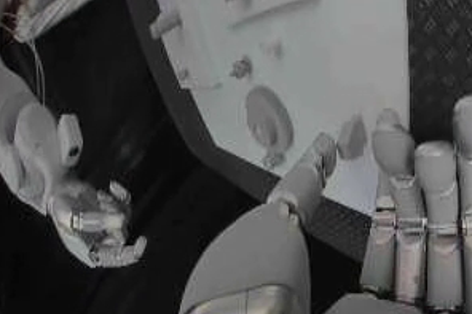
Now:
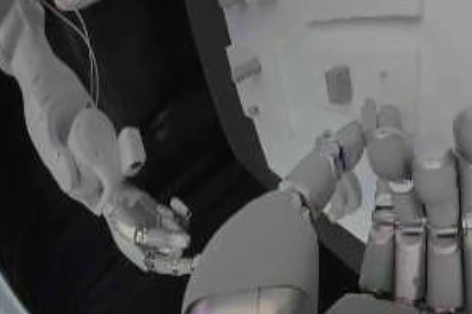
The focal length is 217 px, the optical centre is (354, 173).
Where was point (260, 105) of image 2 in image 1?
[189, 66]
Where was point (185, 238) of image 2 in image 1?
[121, 217]
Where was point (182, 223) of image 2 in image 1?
[121, 207]
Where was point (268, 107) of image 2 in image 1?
[196, 65]
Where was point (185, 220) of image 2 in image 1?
[125, 204]
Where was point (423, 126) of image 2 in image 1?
out of view
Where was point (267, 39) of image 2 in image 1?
out of view
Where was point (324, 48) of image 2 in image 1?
out of view
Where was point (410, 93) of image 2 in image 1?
out of view
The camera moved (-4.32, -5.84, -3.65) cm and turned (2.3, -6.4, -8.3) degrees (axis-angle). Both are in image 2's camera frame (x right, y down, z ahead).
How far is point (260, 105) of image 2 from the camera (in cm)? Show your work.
Match in image 1: (189, 66)
Lens distortion: too large to triangulate
Depth by eye ≈ 30.4 cm
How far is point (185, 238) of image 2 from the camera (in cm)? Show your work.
Match in image 1: (121, 217)
Lens distortion: too large to triangulate
Depth by eye ≈ 23.3 cm
